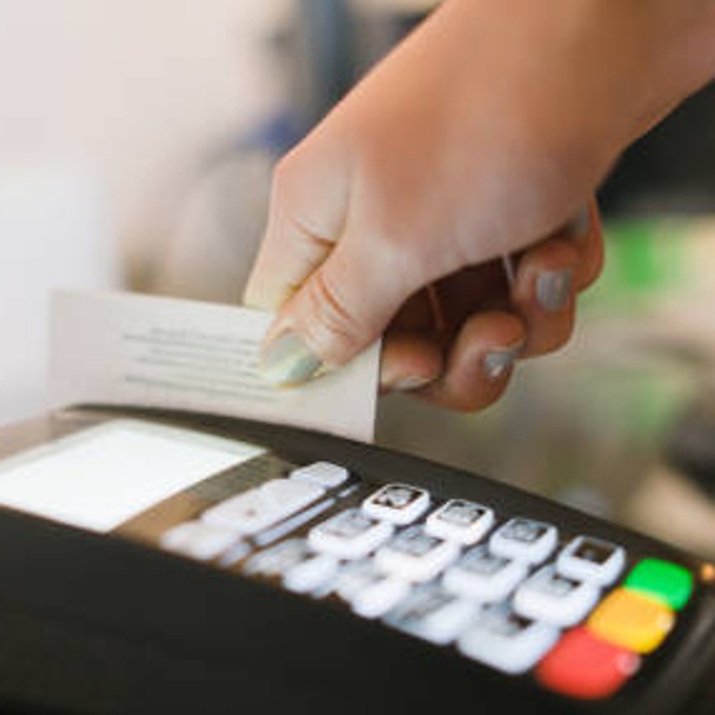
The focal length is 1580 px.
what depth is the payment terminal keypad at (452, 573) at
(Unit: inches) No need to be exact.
Roughly 12 in from the viewpoint.

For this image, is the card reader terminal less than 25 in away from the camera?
yes

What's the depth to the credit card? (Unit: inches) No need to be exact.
Close to 14 in.

